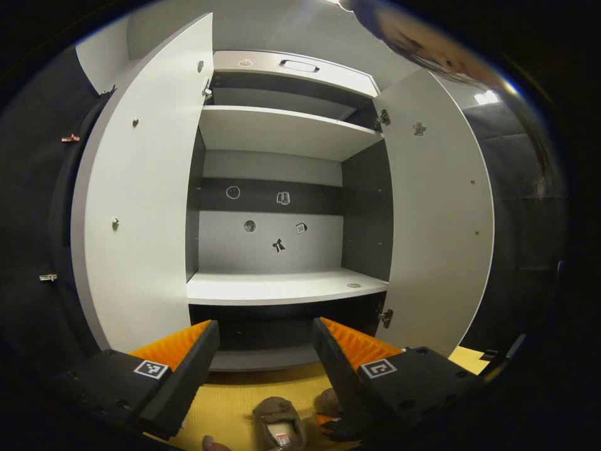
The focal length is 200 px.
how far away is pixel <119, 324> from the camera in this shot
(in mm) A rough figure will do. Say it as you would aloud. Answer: eighty-eight millimetres
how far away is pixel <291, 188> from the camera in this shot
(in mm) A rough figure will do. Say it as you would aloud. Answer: six hundred fifty-three millimetres
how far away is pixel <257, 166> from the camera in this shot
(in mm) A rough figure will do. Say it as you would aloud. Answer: six hundred twenty millimetres
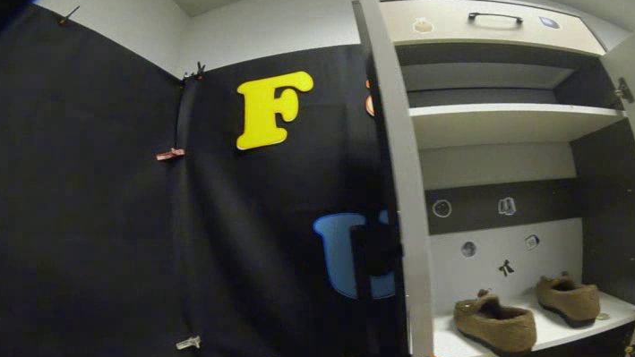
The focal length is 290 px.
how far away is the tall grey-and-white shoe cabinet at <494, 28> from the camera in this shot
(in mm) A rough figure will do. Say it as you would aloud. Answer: four hundred twenty-two millimetres
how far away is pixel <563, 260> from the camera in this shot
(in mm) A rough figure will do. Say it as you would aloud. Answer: five hundred six millimetres
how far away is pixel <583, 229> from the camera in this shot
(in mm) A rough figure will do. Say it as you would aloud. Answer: four hundred ninety-two millimetres
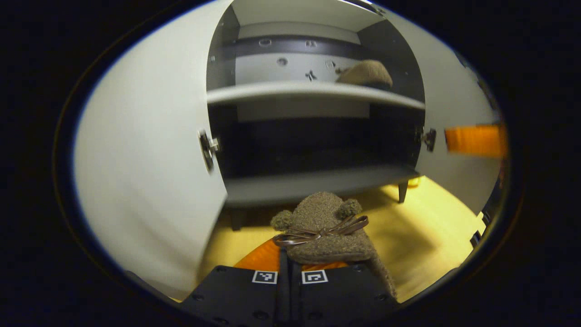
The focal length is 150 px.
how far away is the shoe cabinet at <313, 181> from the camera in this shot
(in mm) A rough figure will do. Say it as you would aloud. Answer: two hundred ninety-four millimetres
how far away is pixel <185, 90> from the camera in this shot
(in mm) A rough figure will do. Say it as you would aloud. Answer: one hundred seventeen millimetres
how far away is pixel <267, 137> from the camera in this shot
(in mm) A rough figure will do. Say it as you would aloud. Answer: four hundred ninety-eight millimetres
